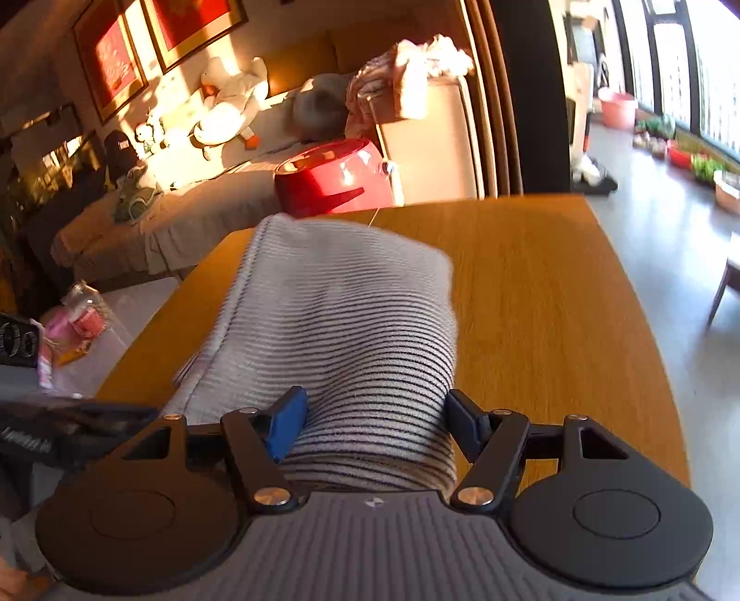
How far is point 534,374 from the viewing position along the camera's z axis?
0.661 ft

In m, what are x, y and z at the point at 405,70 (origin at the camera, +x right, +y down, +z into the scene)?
(0.074, -0.571, 0.654)

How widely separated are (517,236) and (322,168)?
43.6 cm

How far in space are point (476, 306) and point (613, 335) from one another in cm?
11.0

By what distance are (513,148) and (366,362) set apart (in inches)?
41.40

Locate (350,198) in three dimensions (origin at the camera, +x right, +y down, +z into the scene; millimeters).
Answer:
(-46, -230, 651)

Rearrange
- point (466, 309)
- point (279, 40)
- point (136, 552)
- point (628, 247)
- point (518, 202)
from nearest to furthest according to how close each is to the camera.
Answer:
point (136, 552) → point (466, 309) → point (518, 202) → point (628, 247) → point (279, 40)

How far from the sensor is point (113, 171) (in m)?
1.791

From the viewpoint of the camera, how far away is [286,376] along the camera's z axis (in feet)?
0.489

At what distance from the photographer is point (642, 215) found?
3.947 ft

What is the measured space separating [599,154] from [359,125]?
192.4 centimetres

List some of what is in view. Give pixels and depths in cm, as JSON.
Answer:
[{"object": "red pot-like appliance", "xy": [333, 180], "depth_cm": 63.2}, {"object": "plush goose", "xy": [231, 116], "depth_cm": 136.6}]

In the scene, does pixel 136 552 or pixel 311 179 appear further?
pixel 311 179

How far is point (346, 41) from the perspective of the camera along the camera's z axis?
1.214m

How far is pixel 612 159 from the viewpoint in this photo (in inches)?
67.24

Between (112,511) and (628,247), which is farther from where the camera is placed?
(628,247)

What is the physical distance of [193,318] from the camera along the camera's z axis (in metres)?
0.362

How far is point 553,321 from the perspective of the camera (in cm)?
22.8
